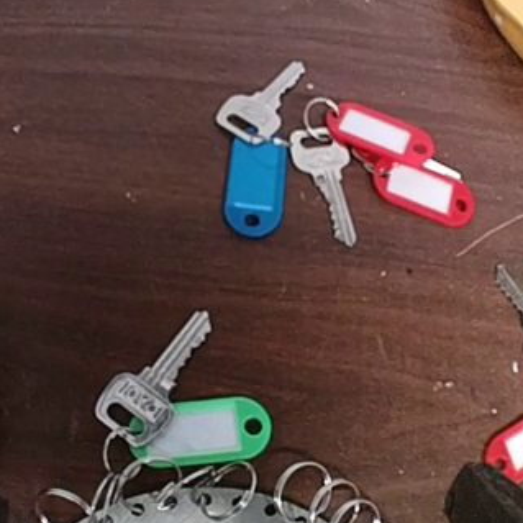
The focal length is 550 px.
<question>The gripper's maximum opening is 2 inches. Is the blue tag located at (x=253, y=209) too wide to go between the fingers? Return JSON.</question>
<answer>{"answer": false}</answer>
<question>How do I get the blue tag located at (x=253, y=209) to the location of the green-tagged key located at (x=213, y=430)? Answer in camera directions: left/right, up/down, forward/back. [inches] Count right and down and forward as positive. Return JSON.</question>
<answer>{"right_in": -0.6, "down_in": 3.0, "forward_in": -1.4}</answer>
